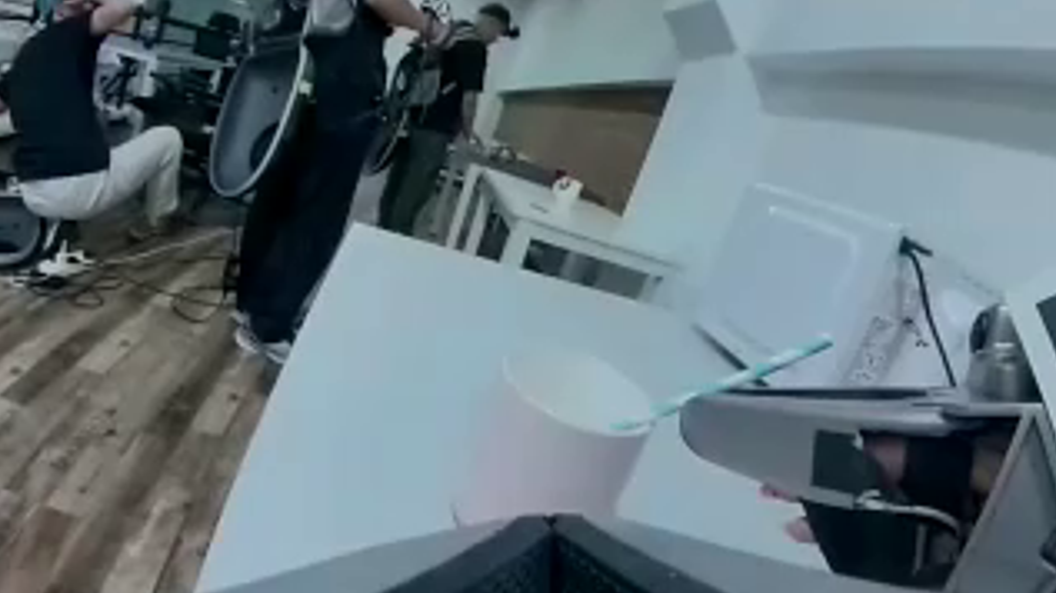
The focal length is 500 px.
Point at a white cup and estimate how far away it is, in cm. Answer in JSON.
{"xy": [547, 451], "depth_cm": 21.1}
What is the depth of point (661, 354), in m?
0.629
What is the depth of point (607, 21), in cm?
315.9
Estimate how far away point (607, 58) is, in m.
3.022
